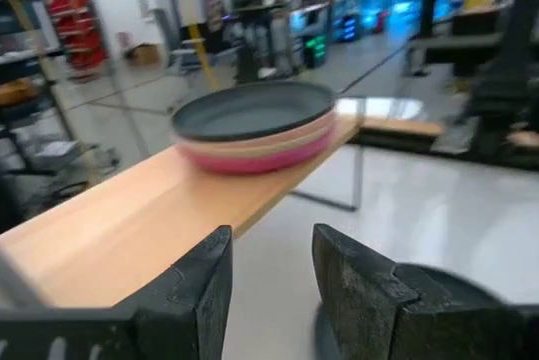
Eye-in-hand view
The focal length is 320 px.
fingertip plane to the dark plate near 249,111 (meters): 0.345
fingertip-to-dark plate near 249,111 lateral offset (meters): left by 0.010
